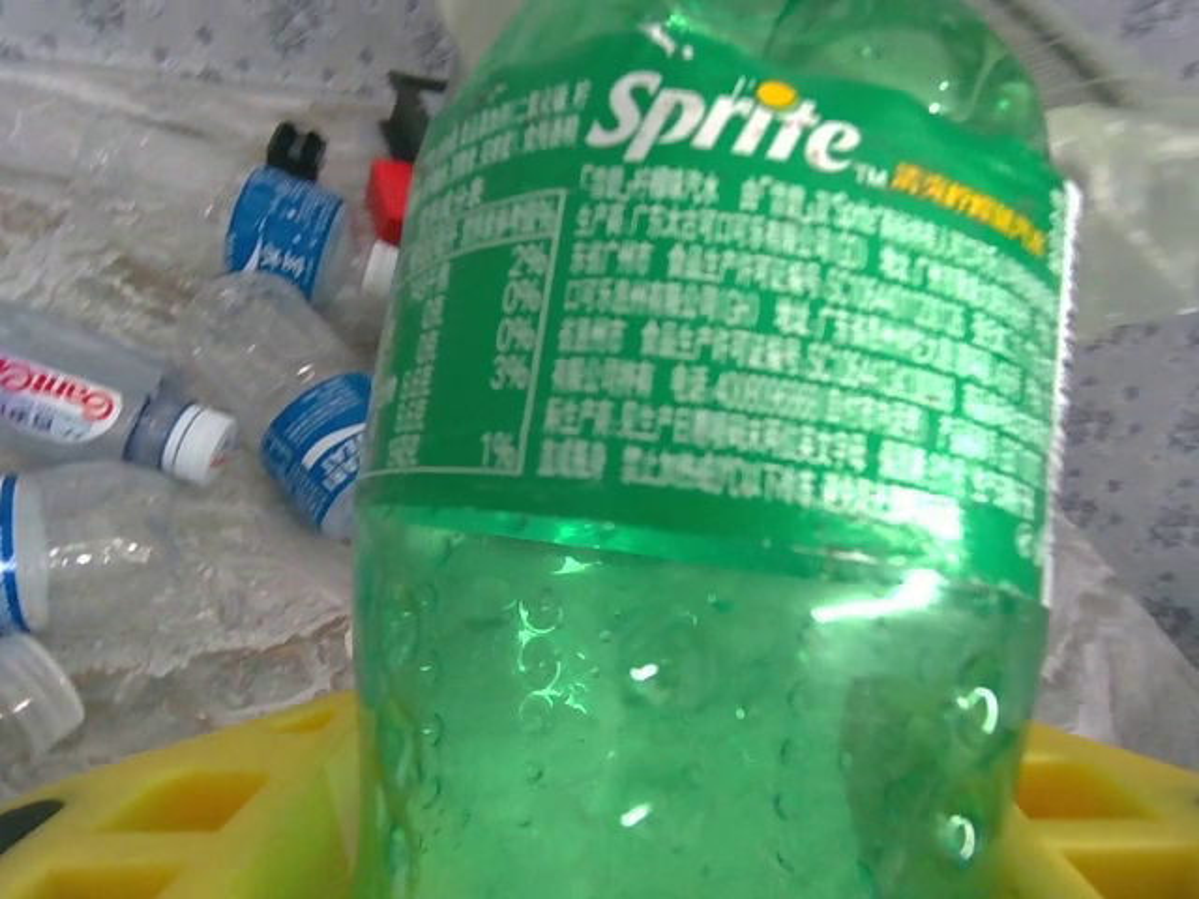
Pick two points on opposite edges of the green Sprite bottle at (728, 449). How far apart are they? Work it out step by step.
Actual span ~ 6.2 cm
Edges: (368, 449), (1051, 449)
Apparent span = 1051 - 368 = 683 px
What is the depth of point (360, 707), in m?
0.071
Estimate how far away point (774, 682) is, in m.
0.056
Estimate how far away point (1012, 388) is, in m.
0.062
